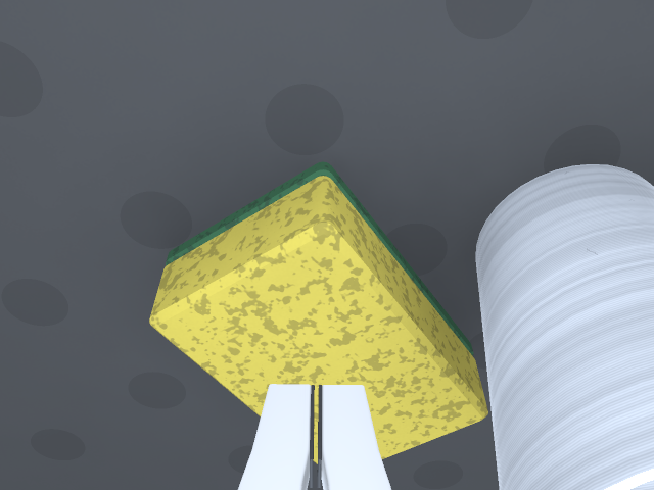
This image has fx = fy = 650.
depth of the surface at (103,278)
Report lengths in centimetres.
~20.1 centimetres
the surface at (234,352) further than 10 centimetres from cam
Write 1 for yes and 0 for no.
1
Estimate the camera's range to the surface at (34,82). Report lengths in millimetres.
~161 millimetres
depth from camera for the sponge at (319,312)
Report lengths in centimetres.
~16.9 centimetres
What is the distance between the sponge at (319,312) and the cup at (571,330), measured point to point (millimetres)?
~63 millimetres
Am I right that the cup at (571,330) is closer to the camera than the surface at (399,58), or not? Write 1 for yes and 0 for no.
1
